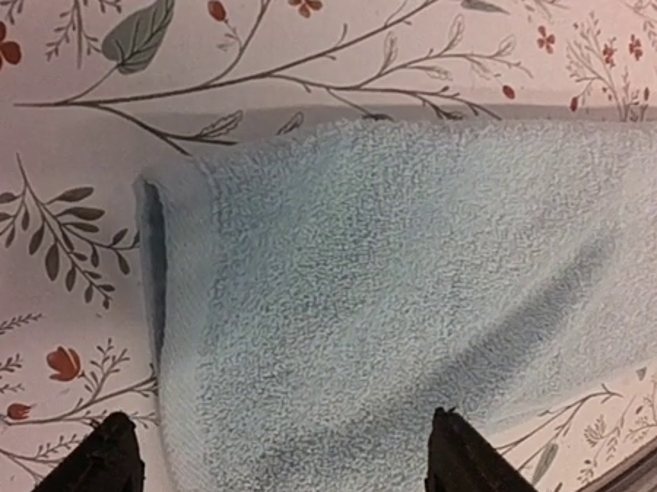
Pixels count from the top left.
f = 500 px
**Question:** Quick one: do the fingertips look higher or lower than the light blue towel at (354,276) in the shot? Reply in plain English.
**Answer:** In the shot, the fingertips appear lower than the light blue towel at (354,276).

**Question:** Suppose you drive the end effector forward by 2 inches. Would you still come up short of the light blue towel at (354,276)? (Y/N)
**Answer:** Y

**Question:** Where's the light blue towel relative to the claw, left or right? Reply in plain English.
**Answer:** I'd say right.

